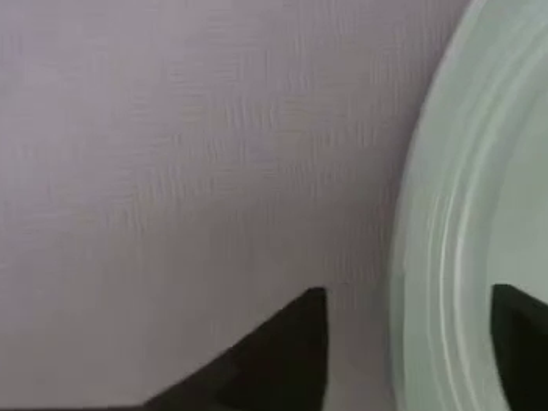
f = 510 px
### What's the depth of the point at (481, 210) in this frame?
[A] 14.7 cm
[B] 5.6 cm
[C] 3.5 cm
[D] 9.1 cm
[A]

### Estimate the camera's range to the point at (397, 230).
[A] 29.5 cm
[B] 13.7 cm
[B]

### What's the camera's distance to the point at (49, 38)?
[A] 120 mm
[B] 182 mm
[A]

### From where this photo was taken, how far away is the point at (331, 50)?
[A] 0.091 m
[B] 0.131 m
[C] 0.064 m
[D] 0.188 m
[B]

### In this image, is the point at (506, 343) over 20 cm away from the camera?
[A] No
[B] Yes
[A]

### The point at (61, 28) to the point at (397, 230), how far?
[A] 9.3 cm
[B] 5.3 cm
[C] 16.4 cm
[A]

